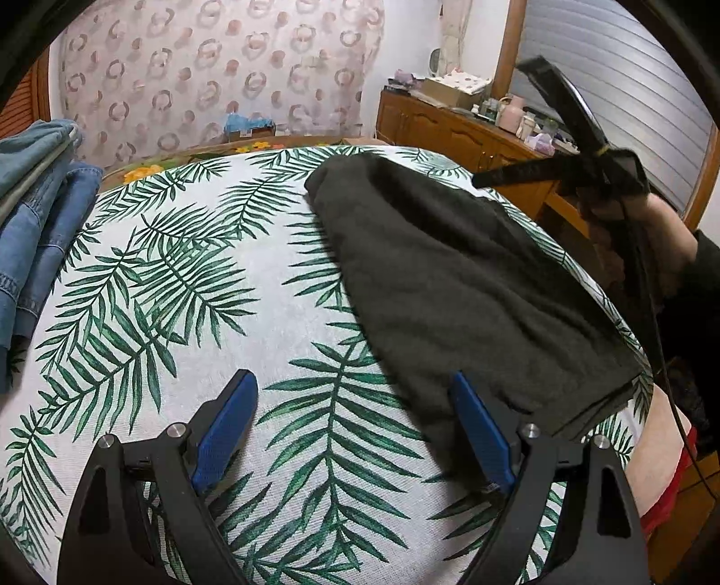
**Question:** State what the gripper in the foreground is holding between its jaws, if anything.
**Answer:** The foreground gripper's jaws are open and hold nothing between them.

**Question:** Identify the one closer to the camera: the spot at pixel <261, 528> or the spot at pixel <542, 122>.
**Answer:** the spot at pixel <261, 528>

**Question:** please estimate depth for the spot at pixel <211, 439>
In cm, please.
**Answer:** approximately 6.7 centimetres

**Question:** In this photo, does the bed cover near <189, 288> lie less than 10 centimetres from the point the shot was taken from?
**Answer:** no

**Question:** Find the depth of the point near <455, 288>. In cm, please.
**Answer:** approximately 15.2 centimetres

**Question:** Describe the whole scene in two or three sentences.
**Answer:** A dark piece of fabric lies on a white cloth surface printed with green palm leaves, with folded denim at the left edge. At the right, a hand holds a black device with a cable, and a black gripper with blue pads is in the foreground. Behind them are a patterned curtain, a wooden cabinet with items on top, and a window with closed blinds.

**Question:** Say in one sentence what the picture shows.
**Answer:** The picture shows a black gripper with blue pads in front of a dark piece of fabric laid on a white, palm-leaf-printed cloth in a room, with a hand holding a black device at the right.

